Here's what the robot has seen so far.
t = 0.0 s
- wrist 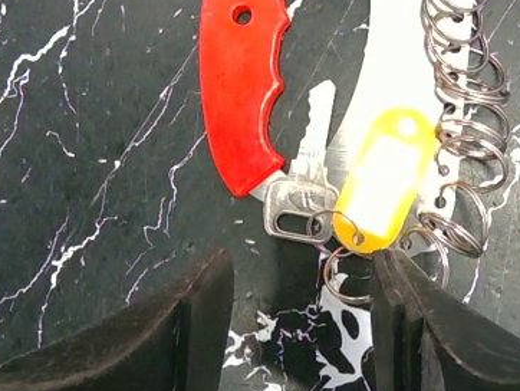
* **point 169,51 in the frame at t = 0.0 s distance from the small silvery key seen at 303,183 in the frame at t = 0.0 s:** 6.5 cm
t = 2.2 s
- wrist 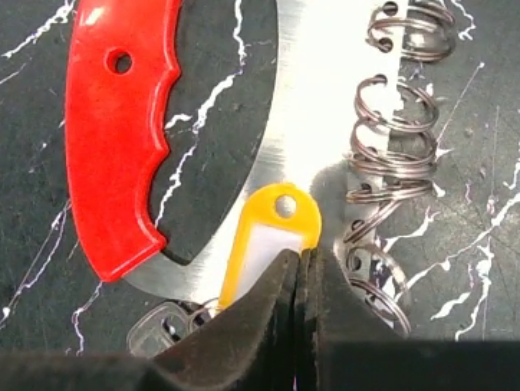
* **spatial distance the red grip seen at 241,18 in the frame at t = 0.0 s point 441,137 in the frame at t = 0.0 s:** 7.8 cm
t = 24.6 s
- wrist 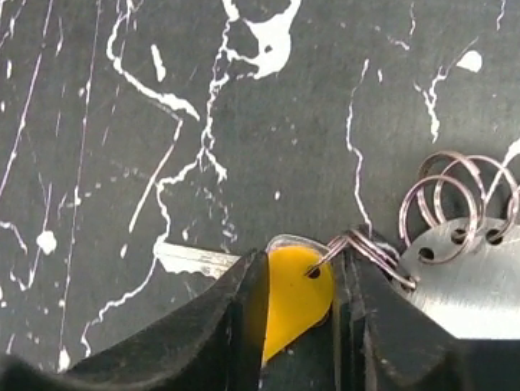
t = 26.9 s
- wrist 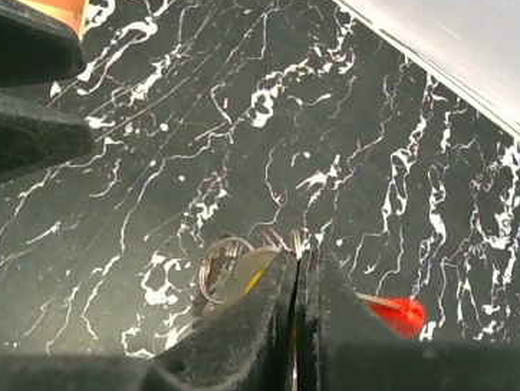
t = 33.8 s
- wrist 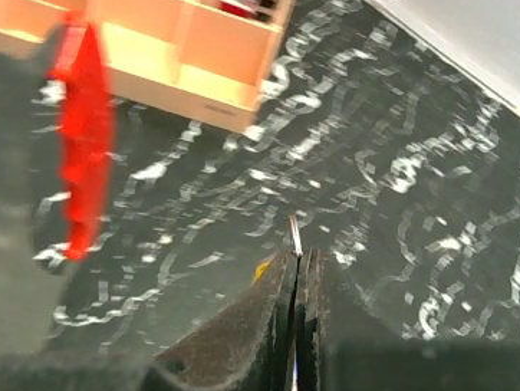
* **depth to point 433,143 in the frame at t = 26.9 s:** 61.2 cm
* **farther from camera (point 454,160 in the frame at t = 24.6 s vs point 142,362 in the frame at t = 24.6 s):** point 454,160 in the frame at t = 24.6 s
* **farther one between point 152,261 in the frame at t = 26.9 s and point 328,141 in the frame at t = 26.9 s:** point 328,141 in the frame at t = 26.9 s
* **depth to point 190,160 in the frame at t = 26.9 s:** 50.3 cm
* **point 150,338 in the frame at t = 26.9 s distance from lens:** 44.0 cm
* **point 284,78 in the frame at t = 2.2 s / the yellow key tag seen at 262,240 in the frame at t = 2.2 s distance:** 4.5 cm
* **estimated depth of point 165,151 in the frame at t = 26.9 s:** 49.8 cm
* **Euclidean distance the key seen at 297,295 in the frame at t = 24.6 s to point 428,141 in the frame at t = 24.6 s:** 5.4 cm
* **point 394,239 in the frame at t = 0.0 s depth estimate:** 17.6 cm
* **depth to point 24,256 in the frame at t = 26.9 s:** 43.1 cm
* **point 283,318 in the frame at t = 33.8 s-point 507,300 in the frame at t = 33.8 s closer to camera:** point 283,318 in the frame at t = 33.8 s
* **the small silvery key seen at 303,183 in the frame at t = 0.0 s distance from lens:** 18.7 cm
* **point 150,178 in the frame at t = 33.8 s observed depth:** 53.3 cm
